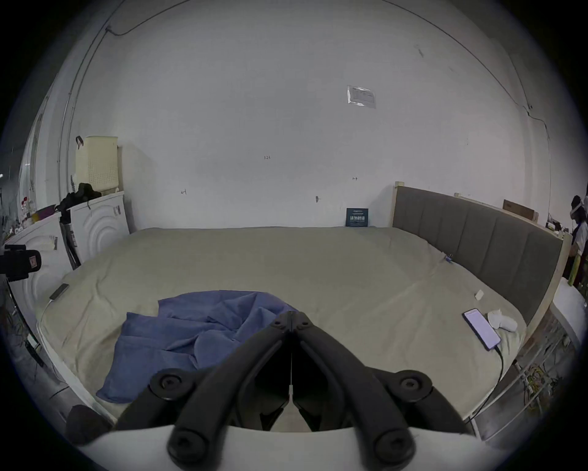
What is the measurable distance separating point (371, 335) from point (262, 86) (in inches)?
56.27

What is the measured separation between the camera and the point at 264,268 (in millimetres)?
630

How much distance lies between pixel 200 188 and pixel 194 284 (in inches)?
33.44

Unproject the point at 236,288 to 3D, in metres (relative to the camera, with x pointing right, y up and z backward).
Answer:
(-0.179, -0.164, -0.510)

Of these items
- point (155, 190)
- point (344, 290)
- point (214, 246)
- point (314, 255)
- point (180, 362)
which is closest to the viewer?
point (180, 362)

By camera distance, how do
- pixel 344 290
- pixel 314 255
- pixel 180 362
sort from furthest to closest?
pixel 314 255
pixel 344 290
pixel 180 362

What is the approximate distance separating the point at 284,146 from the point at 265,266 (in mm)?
817

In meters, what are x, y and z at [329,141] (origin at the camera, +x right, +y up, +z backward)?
(0.239, 0.640, -1.057)

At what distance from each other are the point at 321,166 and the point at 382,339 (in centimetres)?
106.1

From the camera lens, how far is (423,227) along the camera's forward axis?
0.812 m

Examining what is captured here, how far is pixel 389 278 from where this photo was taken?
0.545 metres

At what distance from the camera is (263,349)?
67 millimetres

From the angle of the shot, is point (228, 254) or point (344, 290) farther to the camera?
point (228, 254)

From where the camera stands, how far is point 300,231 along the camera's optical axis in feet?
3.547

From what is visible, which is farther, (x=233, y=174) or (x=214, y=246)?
(x=233, y=174)

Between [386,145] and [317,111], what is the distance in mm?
561

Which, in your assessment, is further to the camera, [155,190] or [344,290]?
[155,190]

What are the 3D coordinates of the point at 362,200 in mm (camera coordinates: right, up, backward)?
(505, 259, -1203)

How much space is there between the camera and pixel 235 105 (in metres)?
0.929

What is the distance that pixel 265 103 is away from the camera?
94.4 centimetres

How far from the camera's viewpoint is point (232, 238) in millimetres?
947

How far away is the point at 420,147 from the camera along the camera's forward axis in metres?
1.075

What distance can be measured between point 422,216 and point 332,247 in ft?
1.911
